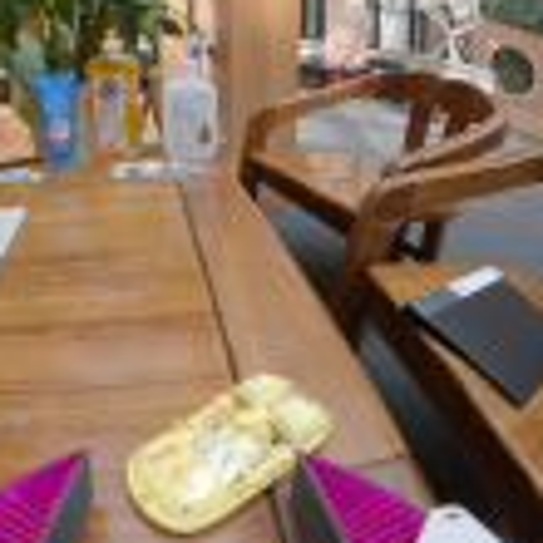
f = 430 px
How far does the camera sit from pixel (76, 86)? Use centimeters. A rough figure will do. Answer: 58
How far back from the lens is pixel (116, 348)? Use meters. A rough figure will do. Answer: 0.27
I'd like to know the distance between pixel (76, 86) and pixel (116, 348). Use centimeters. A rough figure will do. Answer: 50
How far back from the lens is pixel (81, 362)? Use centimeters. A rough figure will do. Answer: 26
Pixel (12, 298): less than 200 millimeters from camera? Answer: No.
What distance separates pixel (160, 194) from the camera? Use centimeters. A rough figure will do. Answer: 53
